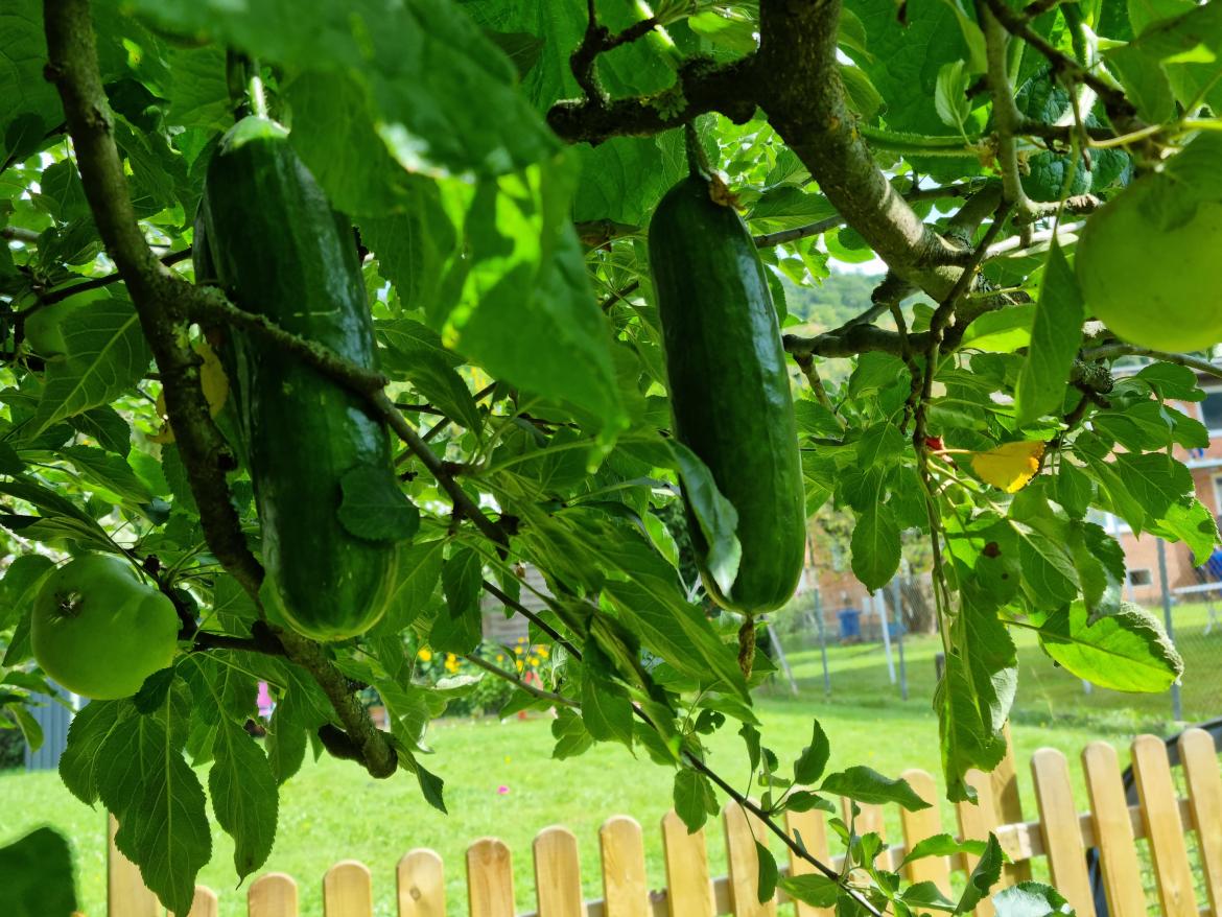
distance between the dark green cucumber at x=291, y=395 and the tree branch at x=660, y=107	21.4 centimeters.
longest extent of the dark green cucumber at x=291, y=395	21.6 centimeters.
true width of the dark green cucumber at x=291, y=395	6.0 centimeters.
